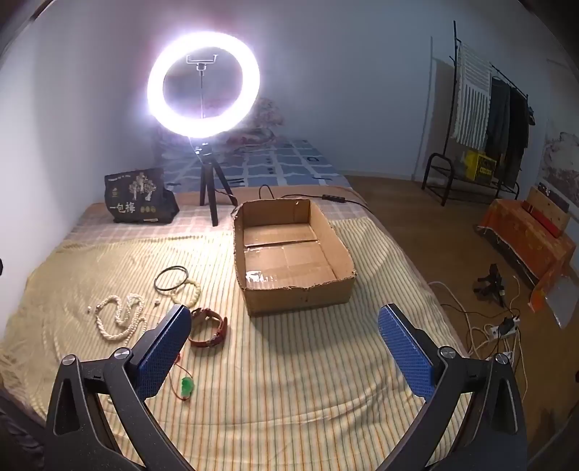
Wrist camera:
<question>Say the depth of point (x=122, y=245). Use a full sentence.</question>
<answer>Point (x=122, y=245) has a depth from the camera of 17.4 inches.</answer>
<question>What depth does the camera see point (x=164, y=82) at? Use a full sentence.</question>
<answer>The z-distance from the camera to point (x=164, y=82) is 13.9 inches.</answer>
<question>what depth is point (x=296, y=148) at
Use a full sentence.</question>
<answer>The depth of point (x=296, y=148) is 52.1 inches.</answer>
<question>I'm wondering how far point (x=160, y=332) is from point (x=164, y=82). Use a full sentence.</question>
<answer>The direct distance between point (x=164, y=82) and point (x=160, y=332) works out to 20.9 inches.</answer>
